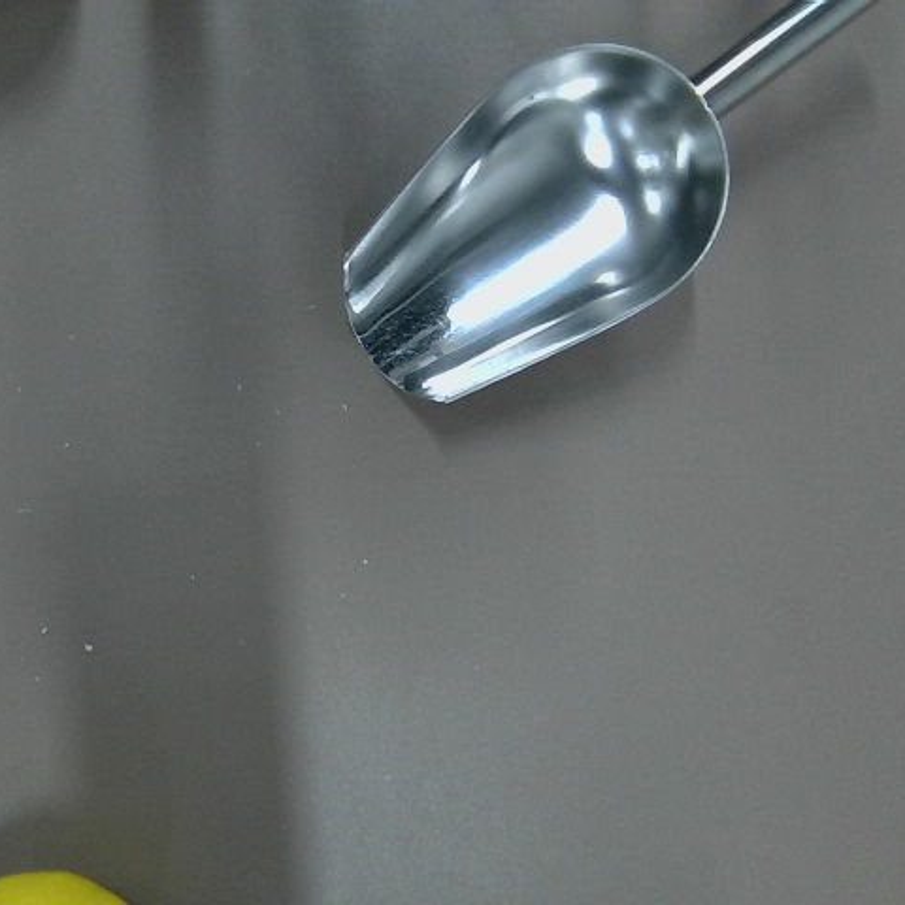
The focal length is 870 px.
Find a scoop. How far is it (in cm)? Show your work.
Position in the image: (542, 225)
Edge pixels: (515, 76), (701, 261)
Size in pixels = √((701 - 515)² + (261 - 76)²) = 262 px
True size ≈ 9.6 cm
Depth = focal length · true size / size in pixels = 870 · 9.6 / 262 = 31.9 cm
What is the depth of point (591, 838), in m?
0.347
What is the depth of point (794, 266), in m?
0.348
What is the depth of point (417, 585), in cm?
35.1
